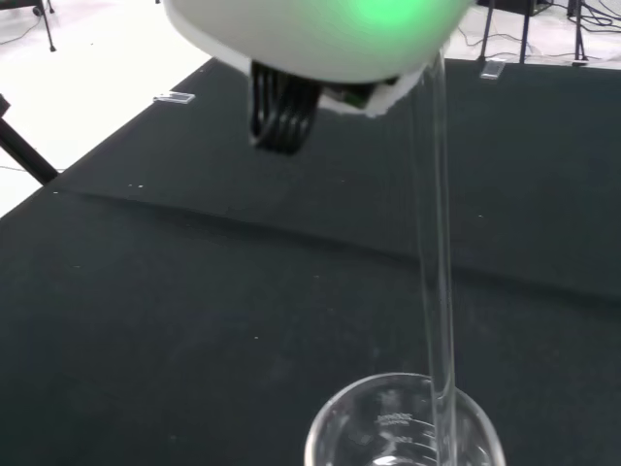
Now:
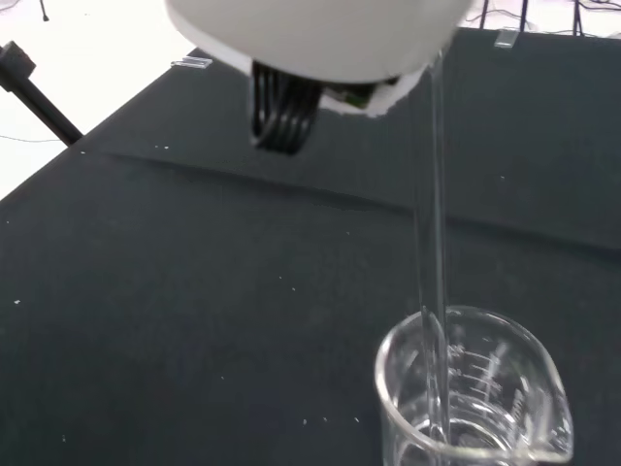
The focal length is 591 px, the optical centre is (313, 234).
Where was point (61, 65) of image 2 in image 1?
[67, 95]
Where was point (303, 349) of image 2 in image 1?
[261, 405]
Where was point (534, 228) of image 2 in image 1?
[509, 270]
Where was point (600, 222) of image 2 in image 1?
[579, 264]
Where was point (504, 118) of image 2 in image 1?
[484, 153]
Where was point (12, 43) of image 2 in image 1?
out of view
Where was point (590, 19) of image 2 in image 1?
[592, 42]
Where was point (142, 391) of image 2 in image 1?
[90, 452]
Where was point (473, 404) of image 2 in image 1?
out of view
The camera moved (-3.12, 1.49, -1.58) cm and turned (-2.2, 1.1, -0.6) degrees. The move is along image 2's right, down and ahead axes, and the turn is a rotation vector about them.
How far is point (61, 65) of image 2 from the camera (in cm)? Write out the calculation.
Same point in image 1: (67, 95)
Lens distortion: small
With the camera's turn undone = (67, 95) rotated by (2.2, -1.1, 0.6) degrees = (53, 67)
Disparity in x = 53 - 61 = -8 px, too small to triangulate
Depth by eye: about 248.1 cm
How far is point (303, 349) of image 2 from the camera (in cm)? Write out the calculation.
Same point in image 1: (261, 405)
Lens distortion: small
With the camera's turn undone = (261, 405) rotated by (2.2, -1.1, 0.6) degrees = (248, 380)
Disparity in x = 248 - 303 = -55 px
Pixels from centre = 248 - 313 = -65 px
Depth = (focal length * move right - pixels from centre * move ahead) / disparity = (591 * (-3.12) - (-65) * (-1.58)) / (-55) = (-1843.92 - 102.7) / (-55) = -1946.62 / (-55) = 35.4 cm
